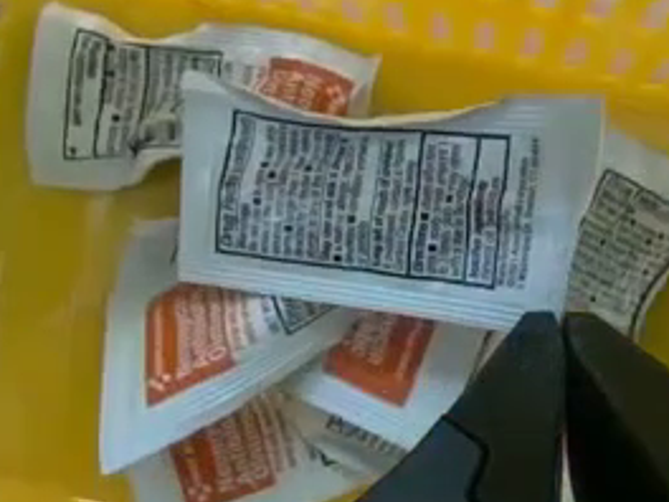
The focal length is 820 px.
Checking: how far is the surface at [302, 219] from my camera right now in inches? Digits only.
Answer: 5.2
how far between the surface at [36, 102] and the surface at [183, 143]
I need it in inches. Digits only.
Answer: 1.2
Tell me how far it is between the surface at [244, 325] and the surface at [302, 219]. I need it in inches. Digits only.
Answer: 0.7
